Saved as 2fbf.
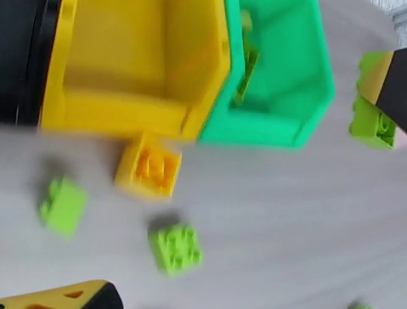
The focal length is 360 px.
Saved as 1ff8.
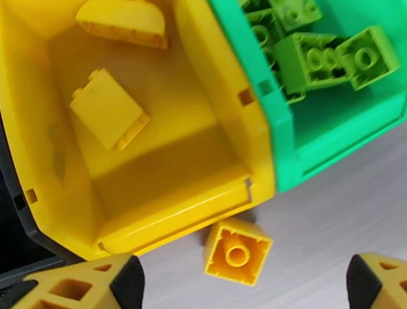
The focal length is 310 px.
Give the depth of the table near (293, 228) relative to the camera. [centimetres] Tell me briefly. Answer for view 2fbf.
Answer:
About 36.8 centimeters from the camera.
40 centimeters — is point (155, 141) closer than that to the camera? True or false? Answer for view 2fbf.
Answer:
True.
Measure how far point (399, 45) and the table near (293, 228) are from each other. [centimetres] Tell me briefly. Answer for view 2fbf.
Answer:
The distance is about 53.1 centimeters.
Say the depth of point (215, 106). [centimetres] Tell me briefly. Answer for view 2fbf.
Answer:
Maybe 25.5 centimeters.
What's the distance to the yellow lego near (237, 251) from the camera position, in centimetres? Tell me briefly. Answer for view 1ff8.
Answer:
The yellow lego near (237, 251) sits about 17.5 centimeters away.
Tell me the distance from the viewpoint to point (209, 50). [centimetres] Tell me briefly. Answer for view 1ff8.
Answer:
Around 13.1 centimeters.
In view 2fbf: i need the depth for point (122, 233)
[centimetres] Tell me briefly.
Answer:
Approximately 26.2 centimeters.
